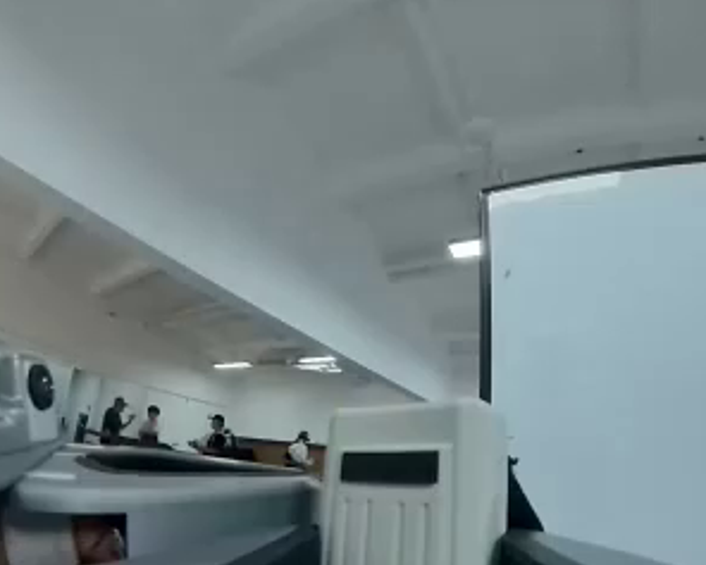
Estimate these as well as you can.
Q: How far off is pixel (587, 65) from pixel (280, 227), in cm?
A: About 257.6 centimetres.
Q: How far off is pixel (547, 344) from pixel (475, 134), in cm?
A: About 262.9 centimetres.
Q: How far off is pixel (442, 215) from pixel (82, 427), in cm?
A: About 669.4 centimetres.
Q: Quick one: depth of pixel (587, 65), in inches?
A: Roughly 80.2 inches from the viewpoint.
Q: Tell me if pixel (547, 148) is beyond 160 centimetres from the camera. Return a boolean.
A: true
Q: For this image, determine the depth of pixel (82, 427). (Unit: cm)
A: Looks like 536.9 centimetres.
